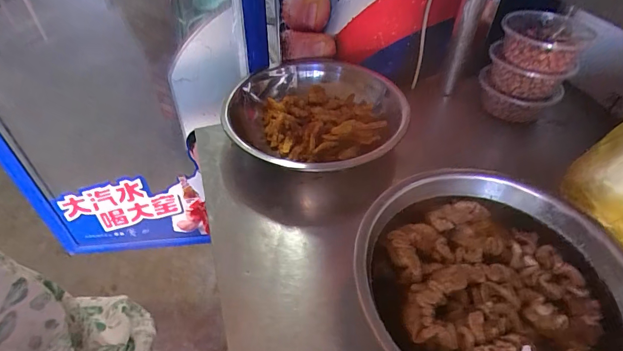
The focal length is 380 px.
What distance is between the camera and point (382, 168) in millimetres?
750

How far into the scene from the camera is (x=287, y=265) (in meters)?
0.508

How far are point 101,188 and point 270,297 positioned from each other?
2.218 ft

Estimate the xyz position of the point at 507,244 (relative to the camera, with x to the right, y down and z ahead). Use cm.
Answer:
(24.8, 8.7, 47.4)

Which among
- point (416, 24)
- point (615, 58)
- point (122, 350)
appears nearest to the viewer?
point (122, 350)

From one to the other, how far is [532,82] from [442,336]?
51.2 cm

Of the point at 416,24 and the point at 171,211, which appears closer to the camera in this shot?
the point at 416,24

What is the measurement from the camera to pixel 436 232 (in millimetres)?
481

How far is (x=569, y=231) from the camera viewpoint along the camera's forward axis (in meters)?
0.472

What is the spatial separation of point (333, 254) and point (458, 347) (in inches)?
7.46

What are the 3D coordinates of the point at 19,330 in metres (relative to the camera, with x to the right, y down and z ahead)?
(-0.173, 0.091, 0.226)

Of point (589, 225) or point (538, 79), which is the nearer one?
point (589, 225)

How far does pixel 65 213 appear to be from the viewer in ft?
3.244

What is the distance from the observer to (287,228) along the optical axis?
1.812 ft

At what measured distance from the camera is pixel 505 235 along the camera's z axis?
0.488 meters

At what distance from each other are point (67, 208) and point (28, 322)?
34.33 inches

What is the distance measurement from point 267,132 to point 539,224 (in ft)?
1.457

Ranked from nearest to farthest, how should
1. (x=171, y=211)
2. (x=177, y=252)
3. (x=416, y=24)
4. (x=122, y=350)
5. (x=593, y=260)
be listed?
(x=122, y=350), (x=593, y=260), (x=416, y=24), (x=171, y=211), (x=177, y=252)

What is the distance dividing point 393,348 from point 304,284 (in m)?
0.156

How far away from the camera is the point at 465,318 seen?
0.404 metres

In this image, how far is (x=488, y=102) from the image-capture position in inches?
29.22

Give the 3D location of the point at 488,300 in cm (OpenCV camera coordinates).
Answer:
(19.3, 13.7, 41.2)

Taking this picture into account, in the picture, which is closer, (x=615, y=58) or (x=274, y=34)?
(x=615, y=58)
